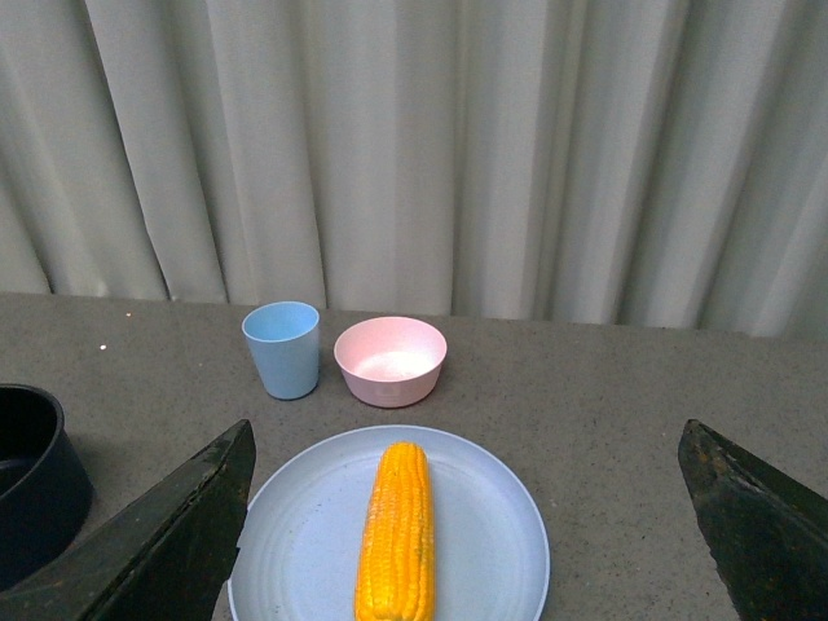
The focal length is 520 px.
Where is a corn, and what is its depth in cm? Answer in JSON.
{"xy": [397, 531], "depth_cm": 34.7}
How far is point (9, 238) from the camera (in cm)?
71.1
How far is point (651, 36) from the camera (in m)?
0.513
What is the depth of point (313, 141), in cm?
60.6
